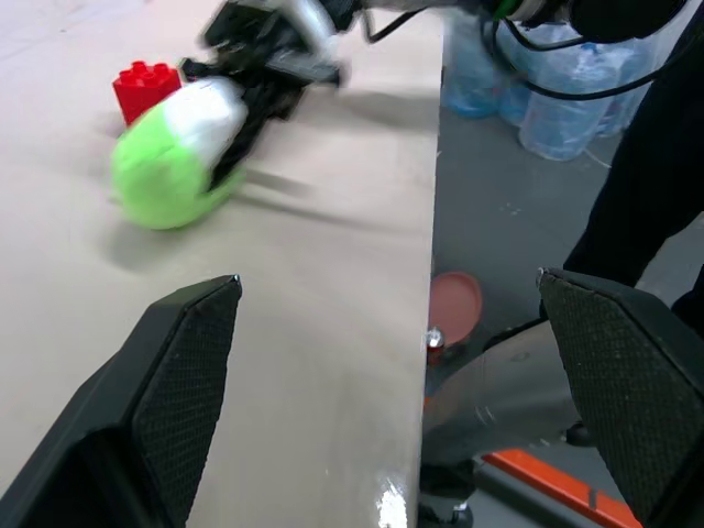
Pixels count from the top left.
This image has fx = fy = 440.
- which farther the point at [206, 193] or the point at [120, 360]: the point at [206, 193]
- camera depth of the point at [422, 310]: 20 centimeters
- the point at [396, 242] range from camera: 23 centimeters
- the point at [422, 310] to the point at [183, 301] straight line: 14 centimeters
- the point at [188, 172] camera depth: 20 centimeters
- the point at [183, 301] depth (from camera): 8 centimeters
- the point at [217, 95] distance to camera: 22 centimeters
